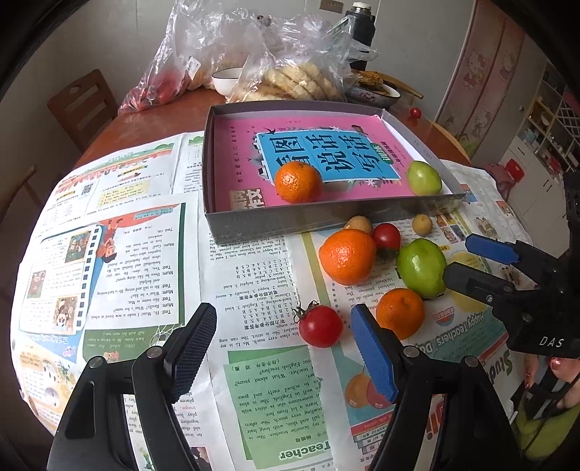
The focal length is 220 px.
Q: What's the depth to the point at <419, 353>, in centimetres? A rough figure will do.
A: That's 7 centimetres.
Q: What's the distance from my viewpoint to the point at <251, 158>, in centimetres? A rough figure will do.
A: Around 24 centimetres.
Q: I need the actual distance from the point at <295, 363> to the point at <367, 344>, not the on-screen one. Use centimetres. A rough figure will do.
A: I get 7 centimetres.
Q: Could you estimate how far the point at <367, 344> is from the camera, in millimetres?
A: Estimated at 90 millimetres.
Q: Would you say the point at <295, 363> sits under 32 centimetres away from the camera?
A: Yes
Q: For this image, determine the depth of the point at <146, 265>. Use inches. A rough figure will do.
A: Roughly 7 inches from the viewpoint.
